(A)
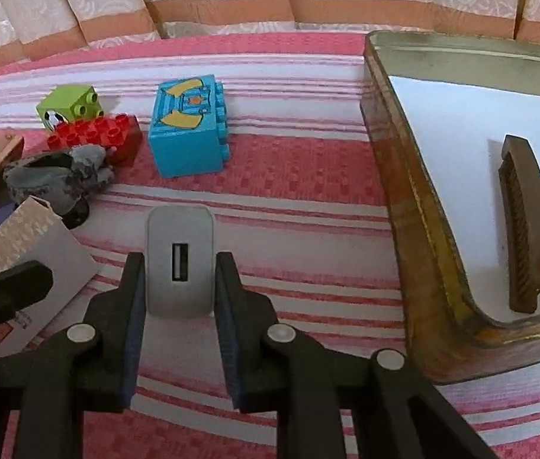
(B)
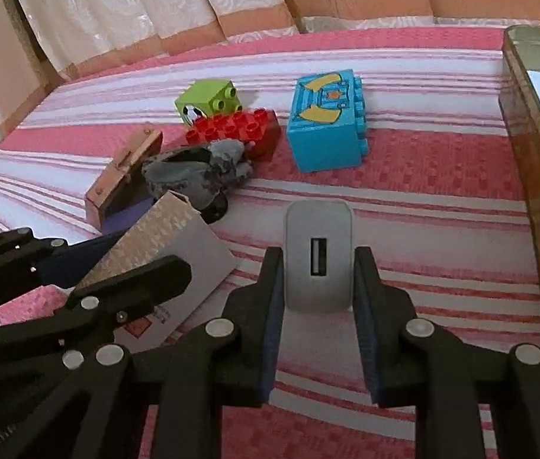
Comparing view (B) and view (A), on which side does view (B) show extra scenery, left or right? left
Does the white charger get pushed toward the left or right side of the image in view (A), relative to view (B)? left
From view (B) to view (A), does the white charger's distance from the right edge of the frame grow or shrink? grow
